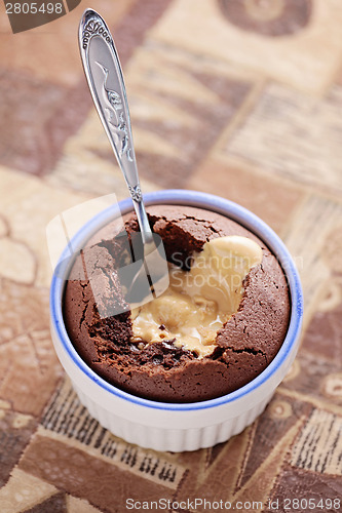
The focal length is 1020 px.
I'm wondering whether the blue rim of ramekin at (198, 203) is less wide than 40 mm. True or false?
false
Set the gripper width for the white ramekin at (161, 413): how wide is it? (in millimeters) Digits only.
92
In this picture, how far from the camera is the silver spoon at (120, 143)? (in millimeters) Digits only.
359
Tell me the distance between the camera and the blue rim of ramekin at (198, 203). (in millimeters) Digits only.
394
